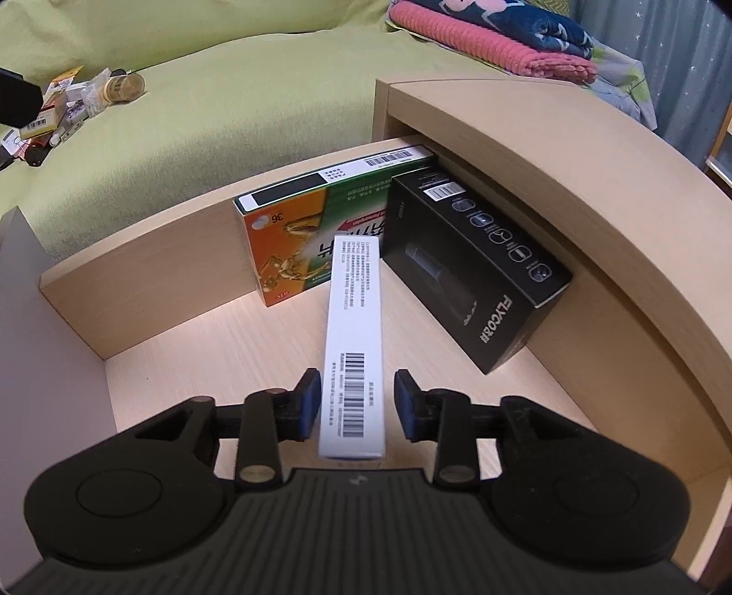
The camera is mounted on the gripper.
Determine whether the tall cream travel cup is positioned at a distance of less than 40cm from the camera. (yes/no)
There isn't a tall cream travel cup in this view.
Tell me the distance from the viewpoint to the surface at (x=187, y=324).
22.2cm.
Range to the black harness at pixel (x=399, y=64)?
I don't see any black harness in this image.
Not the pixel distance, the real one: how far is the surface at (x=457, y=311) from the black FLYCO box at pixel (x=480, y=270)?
3.9cm.
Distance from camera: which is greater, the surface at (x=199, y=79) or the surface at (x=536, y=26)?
The surface at (x=536, y=26).
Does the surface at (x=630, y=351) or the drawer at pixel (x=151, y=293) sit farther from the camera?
The drawer at pixel (x=151, y=293).
